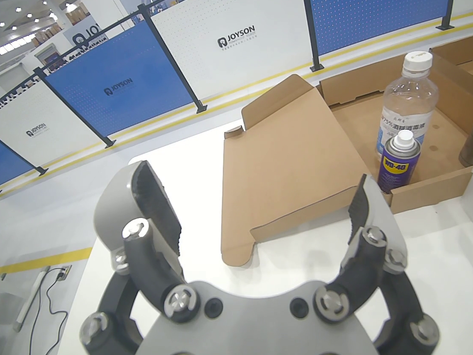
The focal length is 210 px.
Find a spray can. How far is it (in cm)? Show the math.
Pixel: (401, 150)
Edges: (382, 155), (414, 167)
Size in pixels = √((414 - 382)² + (167 - 155)²) = 34 px
Real size ≈ 4.3 cm
Depth = focal length × real size / size in pixels = 210 × 4.3 / 34 = 26.6 cm
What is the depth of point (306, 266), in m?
0.297
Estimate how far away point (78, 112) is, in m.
2.502
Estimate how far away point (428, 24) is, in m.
2.157
